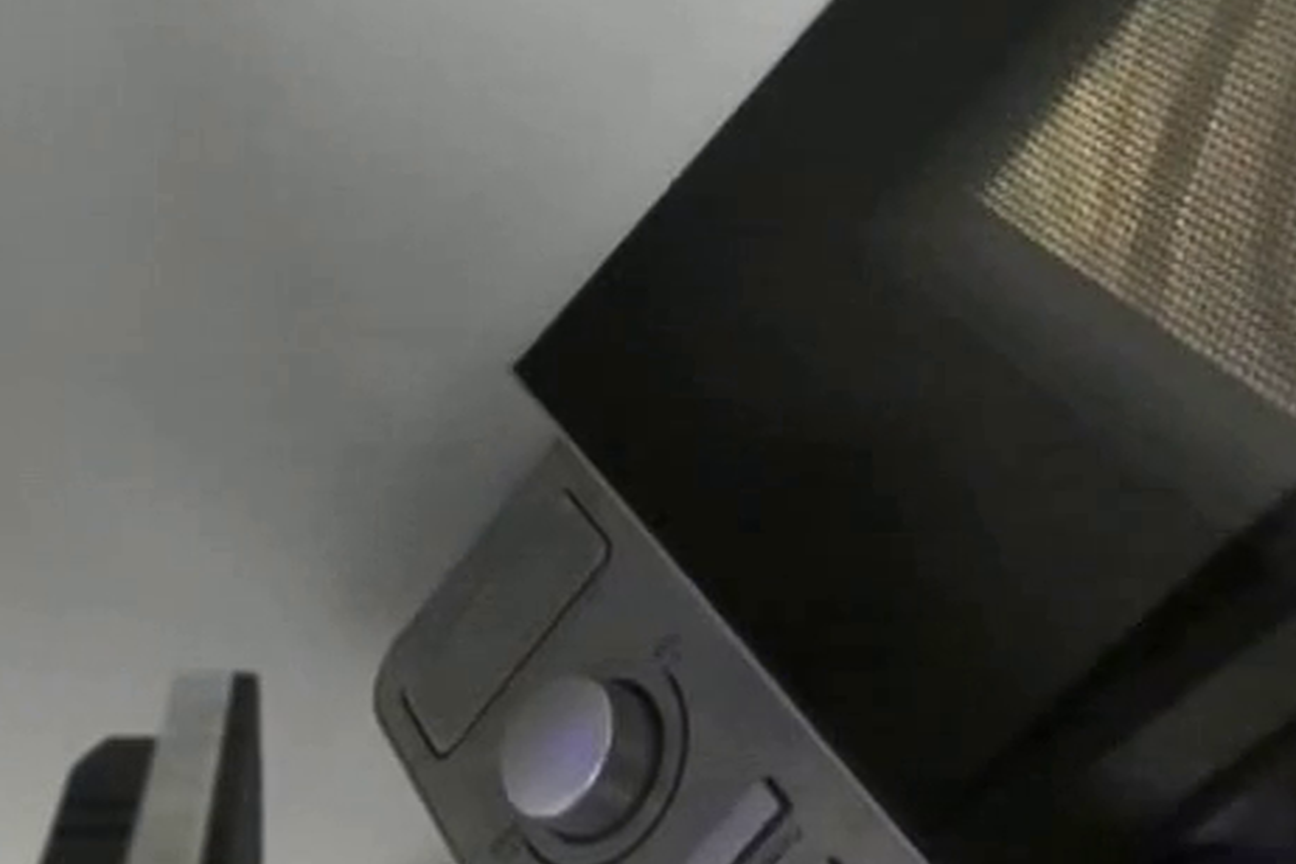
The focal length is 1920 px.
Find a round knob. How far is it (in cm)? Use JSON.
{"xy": [579, 739], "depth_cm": 36.4}
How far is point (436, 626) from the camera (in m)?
0.427
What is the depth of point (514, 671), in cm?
40.1
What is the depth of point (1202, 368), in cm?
29.3
